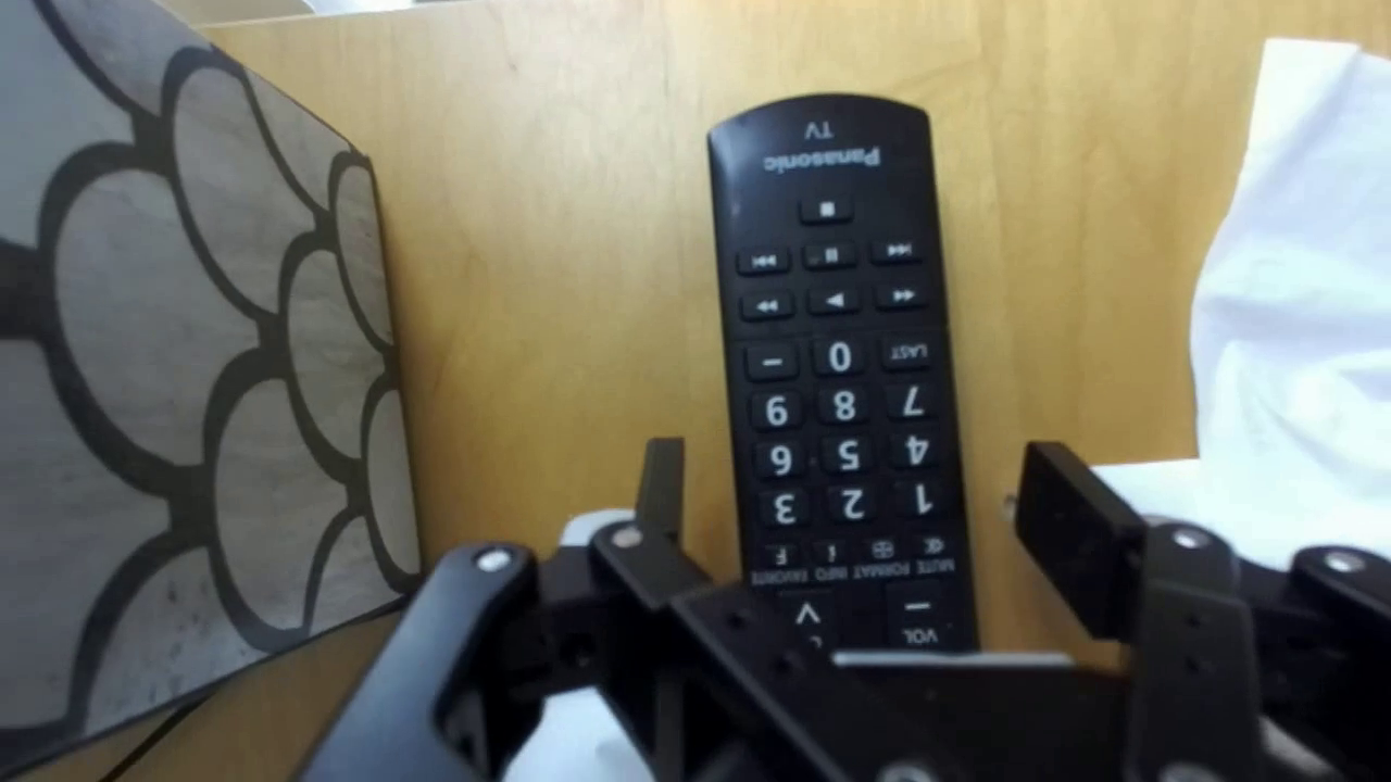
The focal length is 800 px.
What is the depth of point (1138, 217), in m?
0.195
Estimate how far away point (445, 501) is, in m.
0.198
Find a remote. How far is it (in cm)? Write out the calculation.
Position in the image: (828, 235)
Endpoints: (727, 387), (951, 367)
Span in the image = sqrt((951 - 727)^2 + (387 - 367)^2) = 225 px
True span ≈ 4.8 cm
Distance from the camera = focal length * true span / span in the image = 800 * 4.8 / 225 = 17.1 cm
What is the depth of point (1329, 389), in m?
0.184
